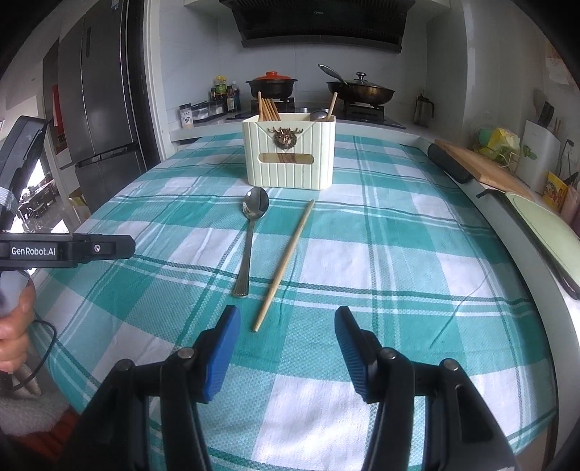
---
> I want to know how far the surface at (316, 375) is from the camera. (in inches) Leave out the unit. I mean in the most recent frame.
6.1
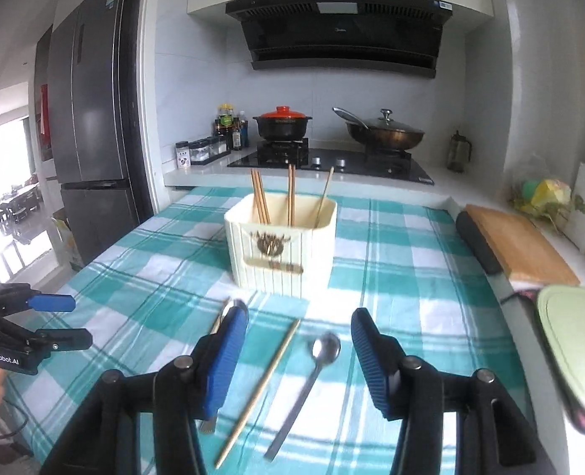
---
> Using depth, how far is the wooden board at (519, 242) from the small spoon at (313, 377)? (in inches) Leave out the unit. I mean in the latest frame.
19.7
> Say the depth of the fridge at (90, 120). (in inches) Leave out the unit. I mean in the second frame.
32.7
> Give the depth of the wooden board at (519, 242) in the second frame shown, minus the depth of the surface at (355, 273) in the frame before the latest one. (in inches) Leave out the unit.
6.1
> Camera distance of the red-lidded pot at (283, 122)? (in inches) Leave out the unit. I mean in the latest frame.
37.7
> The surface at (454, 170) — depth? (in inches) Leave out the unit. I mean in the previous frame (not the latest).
16.1
